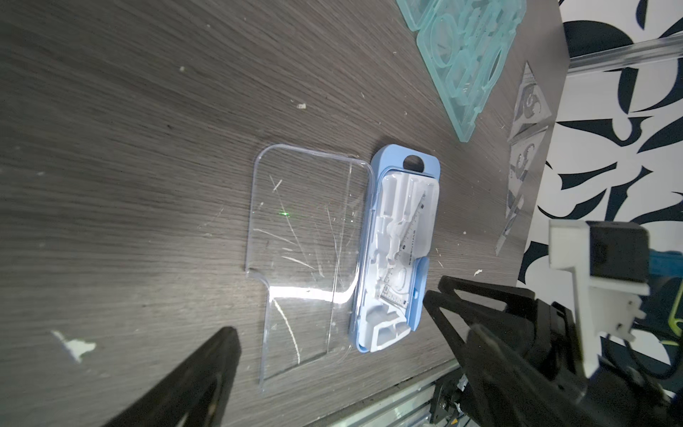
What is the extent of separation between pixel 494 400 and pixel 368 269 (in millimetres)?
155

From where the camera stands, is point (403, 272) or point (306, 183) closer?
point (306, 183)

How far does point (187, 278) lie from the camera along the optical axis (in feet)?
0.47

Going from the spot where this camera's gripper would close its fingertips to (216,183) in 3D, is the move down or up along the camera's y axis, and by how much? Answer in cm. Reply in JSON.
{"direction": "up", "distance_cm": 6.4}

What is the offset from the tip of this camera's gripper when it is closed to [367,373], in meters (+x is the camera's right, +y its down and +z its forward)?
(0.026, 0.129, 0.179)

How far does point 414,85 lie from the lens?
0.25m

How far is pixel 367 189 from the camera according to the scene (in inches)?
9.01

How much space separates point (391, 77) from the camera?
0.750 ft

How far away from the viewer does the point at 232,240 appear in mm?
158

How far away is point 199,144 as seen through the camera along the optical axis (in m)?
0.14

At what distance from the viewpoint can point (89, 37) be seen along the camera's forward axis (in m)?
0.11

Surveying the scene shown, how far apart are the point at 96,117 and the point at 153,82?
3.0 centimetres

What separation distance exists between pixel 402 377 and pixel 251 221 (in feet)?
0.98

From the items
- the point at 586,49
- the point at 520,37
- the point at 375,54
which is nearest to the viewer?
the point at 375,54

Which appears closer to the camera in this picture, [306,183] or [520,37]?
[306,183]

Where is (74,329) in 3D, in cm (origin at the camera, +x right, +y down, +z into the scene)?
(-13.3, 5.6, 11.7)

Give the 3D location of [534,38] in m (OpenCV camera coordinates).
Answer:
(0.364, -0.302, 0.456)

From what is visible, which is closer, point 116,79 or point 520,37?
point 116,79

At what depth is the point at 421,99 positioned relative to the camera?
0.863 feet

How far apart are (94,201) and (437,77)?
305mm

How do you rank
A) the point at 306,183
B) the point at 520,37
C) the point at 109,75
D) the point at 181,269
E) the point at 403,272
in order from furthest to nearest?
the point at 520,37 > the point at 403,272 > the point at 306,183 > the point at 181,269 > the point at 109,75

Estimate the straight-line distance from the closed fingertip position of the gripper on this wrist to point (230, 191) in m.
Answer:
0.11

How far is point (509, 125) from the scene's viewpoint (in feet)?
1.43

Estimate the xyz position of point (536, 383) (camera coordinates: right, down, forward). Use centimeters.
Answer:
(5.3, 4.5, 6.5)

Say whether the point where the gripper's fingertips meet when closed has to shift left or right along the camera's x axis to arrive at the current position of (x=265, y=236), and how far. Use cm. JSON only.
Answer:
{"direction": "left", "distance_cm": 5.7}

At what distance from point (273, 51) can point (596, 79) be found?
2.875 feet

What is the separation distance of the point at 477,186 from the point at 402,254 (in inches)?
8.60
